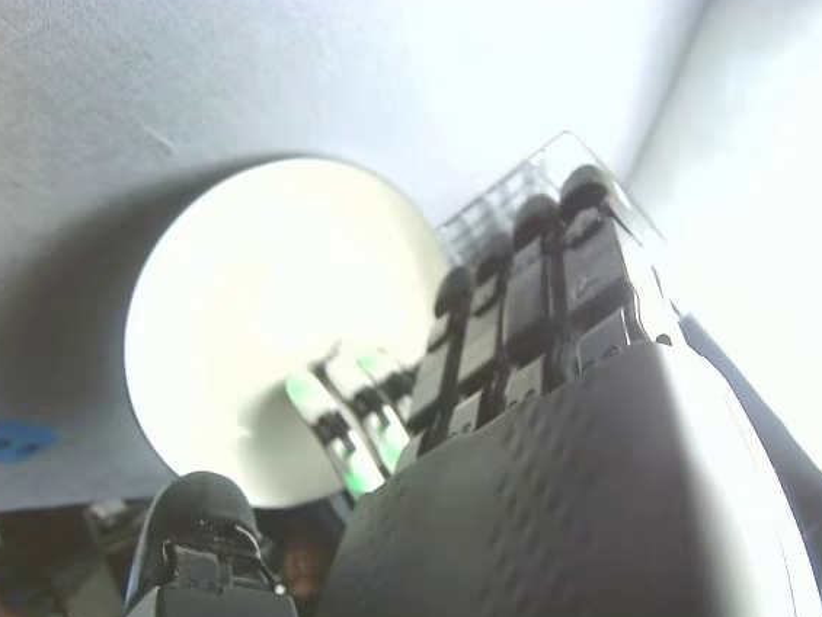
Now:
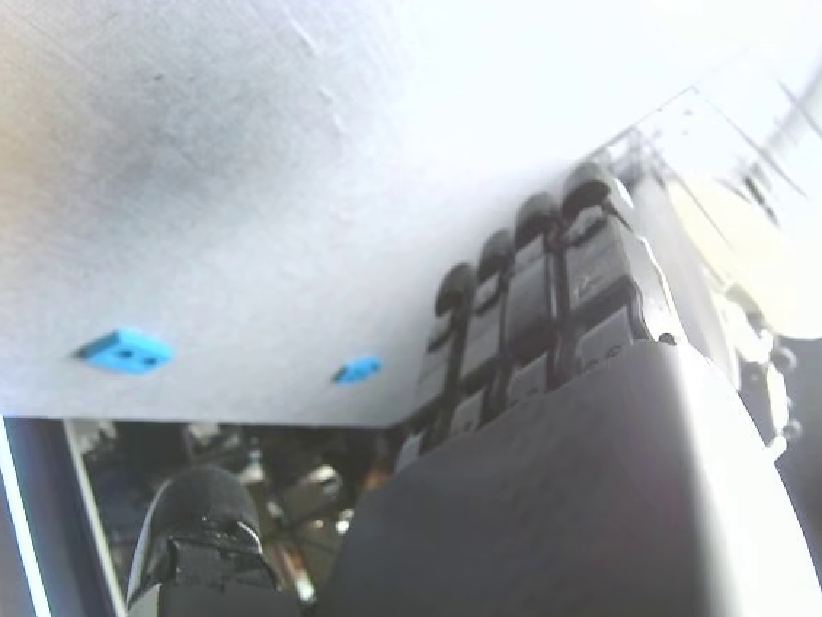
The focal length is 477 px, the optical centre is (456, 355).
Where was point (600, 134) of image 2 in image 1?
[462, 196]
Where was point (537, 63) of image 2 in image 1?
[389, 146]
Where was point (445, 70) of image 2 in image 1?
[303, 158]
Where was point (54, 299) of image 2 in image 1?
out of view
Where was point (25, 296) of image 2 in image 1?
out of view
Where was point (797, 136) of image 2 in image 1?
[641, 181]
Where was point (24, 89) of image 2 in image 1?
out of view
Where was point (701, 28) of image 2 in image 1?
[533, 106]
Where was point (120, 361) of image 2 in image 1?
out of view
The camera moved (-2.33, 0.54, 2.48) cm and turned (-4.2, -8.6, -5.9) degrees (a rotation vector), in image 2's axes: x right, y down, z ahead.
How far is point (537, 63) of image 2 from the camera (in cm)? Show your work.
Match in image 1: (389, 146)
Lens distortion: small
Corrected for the turn = (389, 146) rotated by (4.2, 8.6, 5.9) degrees = (484, 102)
Shift in x = 484 - 537 = -53 px
Pixels from centre = 484 - 456 = 28 px
Depth = (focal length * move right - pixels from centre * move ahead) / shift = (477 * (-2.33) - 28 * 2.48) / (-53) = (-1111.41 - 69.44) / (-53) = -1180.85 / (-53) = 22.3 cm
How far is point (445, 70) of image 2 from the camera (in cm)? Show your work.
Match in image 1: (303, 158)
Lens distortion: small
Corrected for the turn = (303, 158) rotated by (4.2, 8.6, 5.9) degrees = (398, 112)
Shift in x = 398 - 445 = -47 px
Pixels from centre = 398 - 456 = -58 px
Depth = (focal length * move right - pixels from centre * move ahead) / shift = (477 * (-2.33) - (-58) * 2.48) / (-47) = (-1111.41 - (-143.84)) / (-47) = -967.57 / (-47) = 20.6 cm
